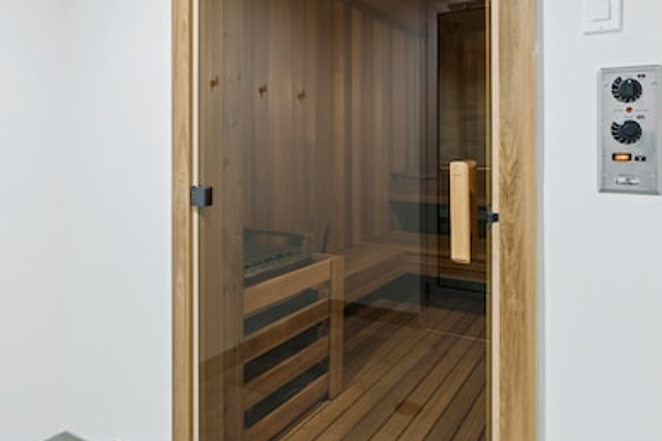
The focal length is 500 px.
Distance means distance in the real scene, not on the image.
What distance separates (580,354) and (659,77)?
2.06 feet

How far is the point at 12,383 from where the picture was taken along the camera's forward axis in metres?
2.02

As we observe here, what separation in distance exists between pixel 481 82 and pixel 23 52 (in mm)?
1710

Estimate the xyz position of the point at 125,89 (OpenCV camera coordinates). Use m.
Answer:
(-0.76, -0.49, 1.87)

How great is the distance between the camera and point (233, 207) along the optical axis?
70.5 inches

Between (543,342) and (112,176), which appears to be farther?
(112,176)

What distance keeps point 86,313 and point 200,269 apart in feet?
2.12

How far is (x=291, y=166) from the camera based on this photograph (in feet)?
5.68

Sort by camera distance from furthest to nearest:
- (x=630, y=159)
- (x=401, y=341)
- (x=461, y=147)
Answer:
(x=401, y=341)
(x=461, y=147)
(x=630, y=159)

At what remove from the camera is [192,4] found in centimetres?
166

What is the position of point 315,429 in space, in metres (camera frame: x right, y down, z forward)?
(-0.05, 0.74, 1.89)

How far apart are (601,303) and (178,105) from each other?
1382 millimetres

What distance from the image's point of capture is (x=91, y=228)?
2.04 meters

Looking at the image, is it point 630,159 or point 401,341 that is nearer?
point 630,159

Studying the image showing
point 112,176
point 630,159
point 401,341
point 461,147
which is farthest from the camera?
point 112,176

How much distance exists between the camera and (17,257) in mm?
1998

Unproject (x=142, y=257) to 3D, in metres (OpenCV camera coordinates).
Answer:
(-0.68, 0.13, 1.90)

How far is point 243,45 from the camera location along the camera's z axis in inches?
67.9

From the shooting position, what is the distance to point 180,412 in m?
1.83

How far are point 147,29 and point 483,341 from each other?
151 centimetres

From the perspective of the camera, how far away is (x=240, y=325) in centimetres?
185

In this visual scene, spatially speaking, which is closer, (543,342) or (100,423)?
(543,342)

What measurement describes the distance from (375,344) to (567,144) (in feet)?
3.04
